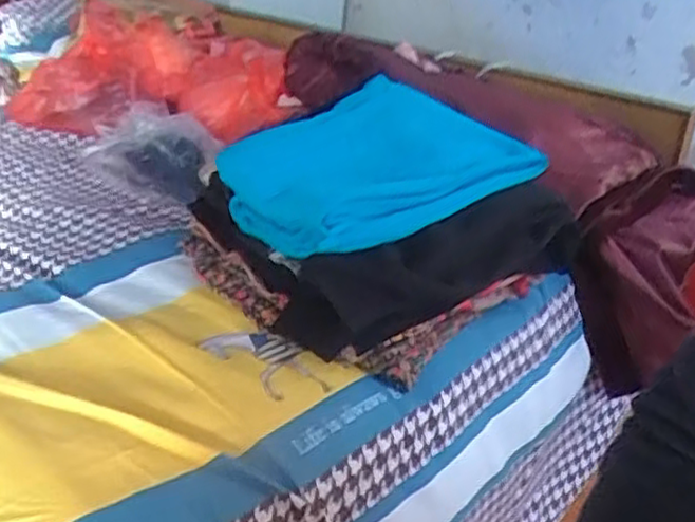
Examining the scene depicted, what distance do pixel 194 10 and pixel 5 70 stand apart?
1.167ft

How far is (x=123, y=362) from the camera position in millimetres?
745

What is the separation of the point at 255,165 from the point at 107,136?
49.1 centimetres

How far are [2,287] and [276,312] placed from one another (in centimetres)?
31.1

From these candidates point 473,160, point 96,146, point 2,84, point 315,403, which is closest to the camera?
point 315,403

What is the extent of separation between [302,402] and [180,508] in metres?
0.16

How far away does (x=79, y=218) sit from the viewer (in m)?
1.01

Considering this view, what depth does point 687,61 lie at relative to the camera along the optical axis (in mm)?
1857

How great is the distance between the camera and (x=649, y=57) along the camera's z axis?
1904 millimetres

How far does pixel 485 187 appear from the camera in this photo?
2.769ft

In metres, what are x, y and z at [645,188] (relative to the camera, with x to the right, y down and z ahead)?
(0.402, -0.098, 1.009)

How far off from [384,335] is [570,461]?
19.87 inches

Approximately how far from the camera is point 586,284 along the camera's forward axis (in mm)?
973

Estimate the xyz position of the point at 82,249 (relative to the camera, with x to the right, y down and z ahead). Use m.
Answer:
(-0.328, -0.013, 0.954)

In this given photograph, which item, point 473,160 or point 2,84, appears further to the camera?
point 2,84

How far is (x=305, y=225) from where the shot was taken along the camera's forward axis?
78.7 cm

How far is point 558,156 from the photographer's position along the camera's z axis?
0.98 m

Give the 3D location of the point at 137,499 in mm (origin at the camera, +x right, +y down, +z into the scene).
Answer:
(-165, 187, 597)

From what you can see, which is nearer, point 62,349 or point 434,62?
point 62,349

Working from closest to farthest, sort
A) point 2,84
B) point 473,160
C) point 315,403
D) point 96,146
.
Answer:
point 315,403 < point 473,160 < point 96,146 < point 2,84

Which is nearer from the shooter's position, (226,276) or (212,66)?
(226,276)

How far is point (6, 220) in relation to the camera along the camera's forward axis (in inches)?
39.89

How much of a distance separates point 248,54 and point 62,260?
1.929 ft
